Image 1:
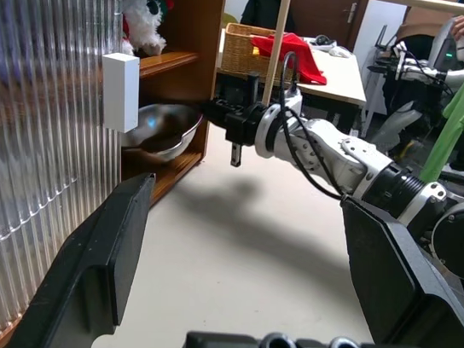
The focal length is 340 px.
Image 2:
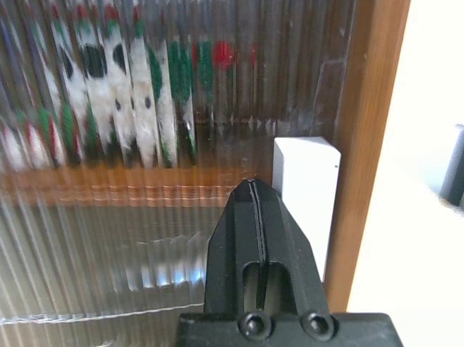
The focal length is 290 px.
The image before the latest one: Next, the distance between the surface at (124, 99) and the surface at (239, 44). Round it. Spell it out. Ninety-six centimetres.
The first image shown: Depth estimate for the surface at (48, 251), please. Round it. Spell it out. Twenty-six centimetres.
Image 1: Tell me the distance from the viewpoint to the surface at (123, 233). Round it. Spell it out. Seven centimetres.
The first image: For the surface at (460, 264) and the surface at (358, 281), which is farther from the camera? The surface at (460, 264).
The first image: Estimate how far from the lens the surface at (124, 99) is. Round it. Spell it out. Twenty-six centimetres.
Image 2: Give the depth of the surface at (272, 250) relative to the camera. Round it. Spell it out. Seven centimetres.
